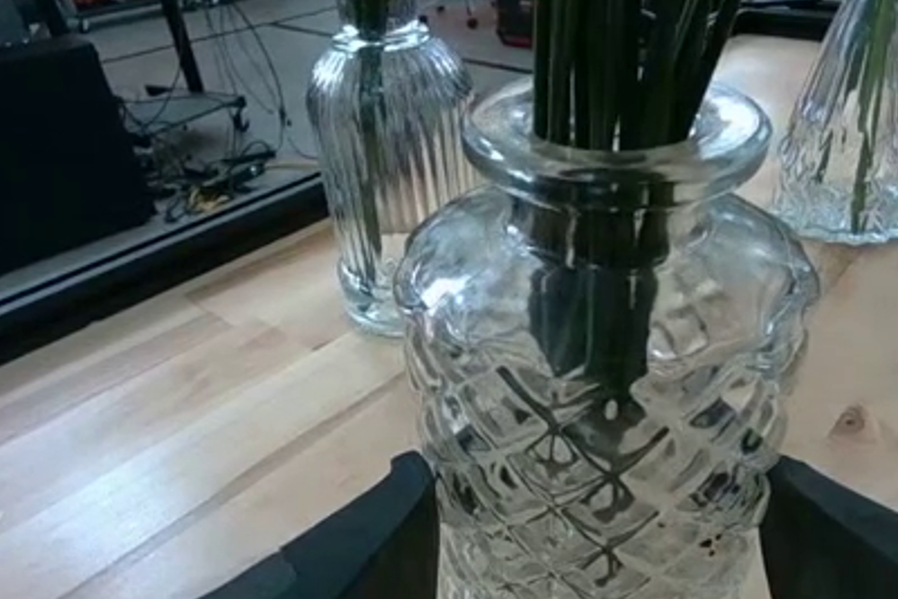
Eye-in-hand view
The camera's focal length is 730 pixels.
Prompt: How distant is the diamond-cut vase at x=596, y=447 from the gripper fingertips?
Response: 24 mm

